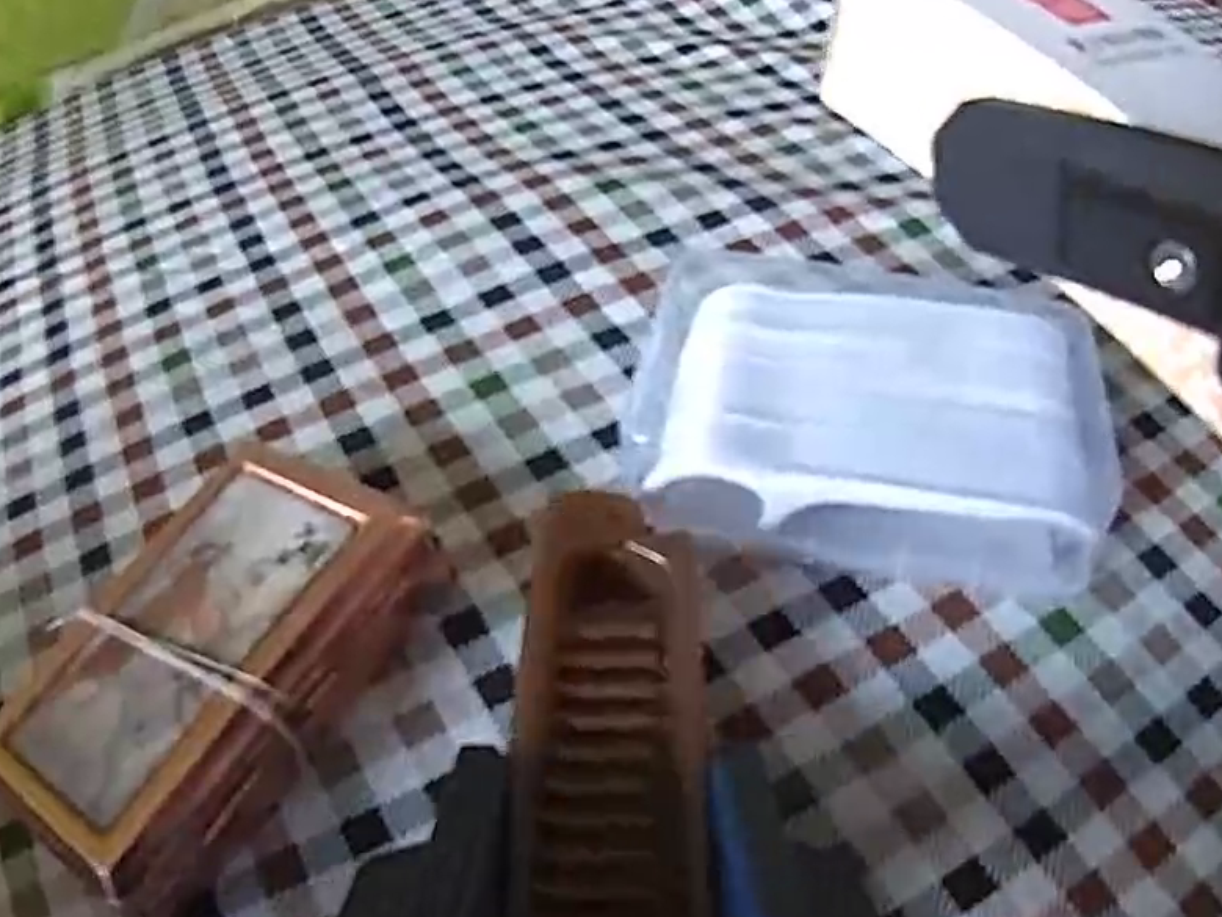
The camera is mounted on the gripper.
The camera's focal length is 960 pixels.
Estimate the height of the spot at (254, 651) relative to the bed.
0.017 m

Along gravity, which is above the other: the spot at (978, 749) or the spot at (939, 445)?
The spot at (939, 445)

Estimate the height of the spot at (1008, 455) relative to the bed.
0.021 m

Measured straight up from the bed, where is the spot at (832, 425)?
0.022 m

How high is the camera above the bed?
0.124 m

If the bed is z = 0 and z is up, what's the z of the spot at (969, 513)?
0.019 m

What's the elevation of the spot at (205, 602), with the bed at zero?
0.017 m

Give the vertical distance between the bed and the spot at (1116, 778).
0.000 m

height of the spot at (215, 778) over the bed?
0.015 m

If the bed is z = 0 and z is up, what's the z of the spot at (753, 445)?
0.020 m

